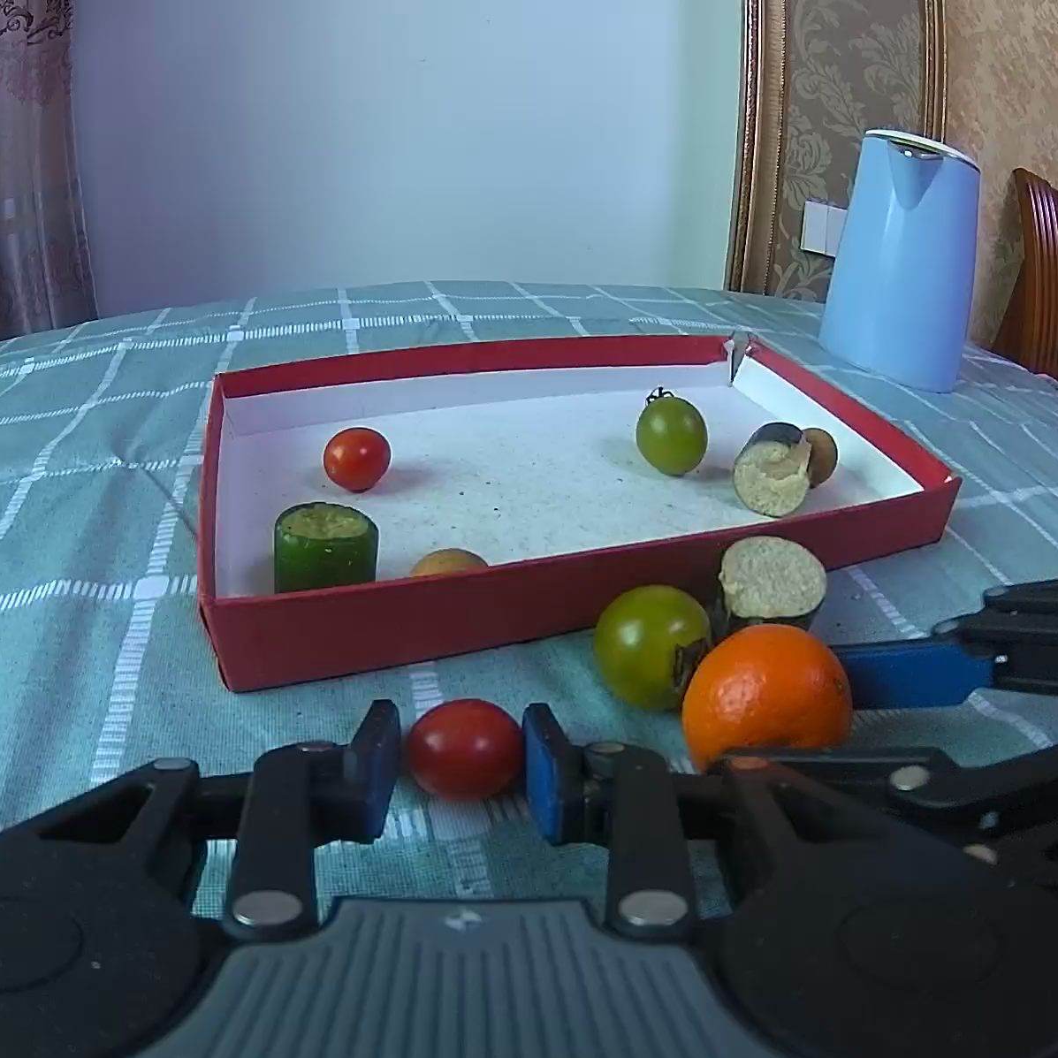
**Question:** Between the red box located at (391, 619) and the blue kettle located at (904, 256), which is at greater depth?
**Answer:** The blue kettle

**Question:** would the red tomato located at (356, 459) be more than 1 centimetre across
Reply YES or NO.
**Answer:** YES

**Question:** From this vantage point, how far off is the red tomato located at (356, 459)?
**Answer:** Roughly 25.8 centimetres

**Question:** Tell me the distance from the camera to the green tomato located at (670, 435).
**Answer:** Roughly 27.7 centimetres

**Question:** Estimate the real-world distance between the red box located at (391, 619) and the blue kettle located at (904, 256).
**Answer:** Roughly 55.2 centimetres

